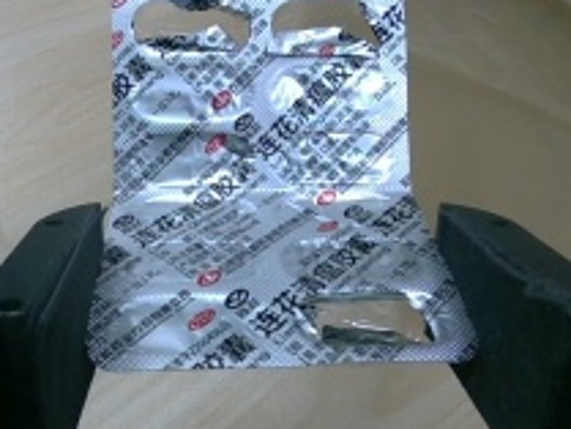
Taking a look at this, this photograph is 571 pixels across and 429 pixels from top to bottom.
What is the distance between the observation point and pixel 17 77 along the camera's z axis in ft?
0.939

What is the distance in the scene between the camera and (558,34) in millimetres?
138

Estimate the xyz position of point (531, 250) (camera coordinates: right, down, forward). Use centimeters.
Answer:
(3.3, 0.5, 8.4)

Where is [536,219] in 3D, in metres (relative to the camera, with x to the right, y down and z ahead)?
(0.071, 0.001, 0.177)

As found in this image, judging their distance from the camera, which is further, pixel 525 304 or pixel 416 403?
pixel 416 403

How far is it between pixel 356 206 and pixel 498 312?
2.6cm

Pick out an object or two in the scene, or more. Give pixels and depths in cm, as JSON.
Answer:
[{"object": "emptied foil pill sheet", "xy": [266, 173], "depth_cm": 9.5}]

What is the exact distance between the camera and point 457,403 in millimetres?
217

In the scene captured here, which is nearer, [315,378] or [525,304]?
[525,304]

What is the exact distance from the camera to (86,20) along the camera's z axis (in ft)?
1.038

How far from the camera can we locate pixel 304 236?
8.8 centimetres

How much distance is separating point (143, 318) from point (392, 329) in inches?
1.30

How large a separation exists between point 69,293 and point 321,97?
4.9 centimetres

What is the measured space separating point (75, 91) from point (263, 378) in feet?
0.556

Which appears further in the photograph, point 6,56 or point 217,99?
point 6,56

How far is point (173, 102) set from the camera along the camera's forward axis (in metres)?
0.093

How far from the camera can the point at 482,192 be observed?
0.186 meters

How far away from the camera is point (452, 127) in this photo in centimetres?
17.7
